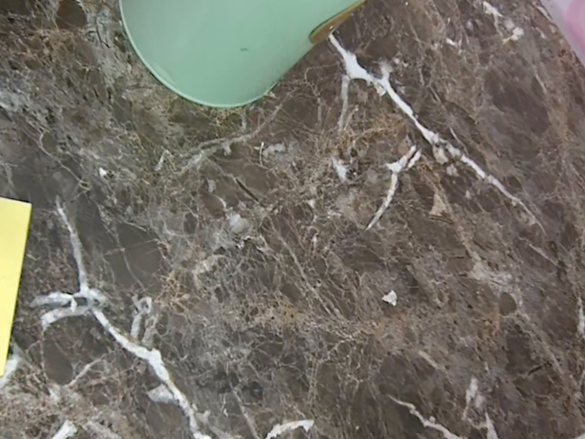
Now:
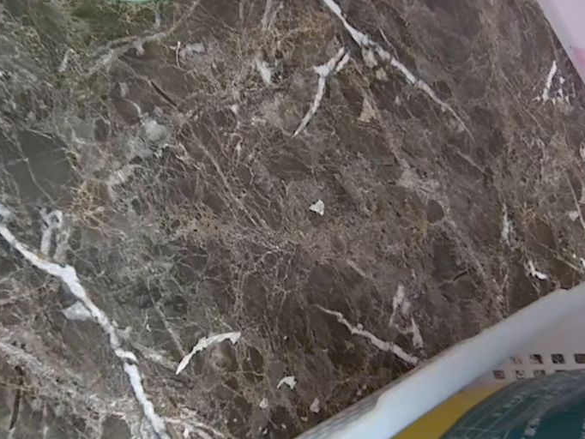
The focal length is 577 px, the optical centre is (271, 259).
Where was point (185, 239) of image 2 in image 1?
[263, 326]
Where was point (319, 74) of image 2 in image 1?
[392, 170]
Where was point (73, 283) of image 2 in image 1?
[158, 366]
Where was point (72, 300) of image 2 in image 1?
[156, 382]
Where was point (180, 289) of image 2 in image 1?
[257, 375]
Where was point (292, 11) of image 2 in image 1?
[367, 113]
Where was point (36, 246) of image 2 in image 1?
[127, 330]
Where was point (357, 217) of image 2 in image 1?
[429, 308]
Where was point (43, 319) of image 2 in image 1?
[129, 400]
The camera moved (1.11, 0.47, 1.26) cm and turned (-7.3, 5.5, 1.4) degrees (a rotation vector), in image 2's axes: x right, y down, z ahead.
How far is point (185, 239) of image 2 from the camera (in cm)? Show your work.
Match in image 1: (263, 326)
Lens distortion: small
Without the rotation = (263, 326) rotated by (7.3, -5.5, -1.4) degrees = (208, 253)
Parallax in x = 208 - 185 = 23 px
Pixels from centre = 208 - 271 = -63 px
Depth = (focal length * move right - pixels from centre * move ahead) / parallax = (577 * 1.11 - (-63) * 1.26) / 23 = (640.47 - (-79.38)) / 23 = 719.85 / 23 = 31.3 cm
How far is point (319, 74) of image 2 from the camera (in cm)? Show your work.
Match in image 1: (392, 170)
Lens distortion: small, but non-square pixels can throw off triangulation
Depth by eye ≈ 36.7 cm
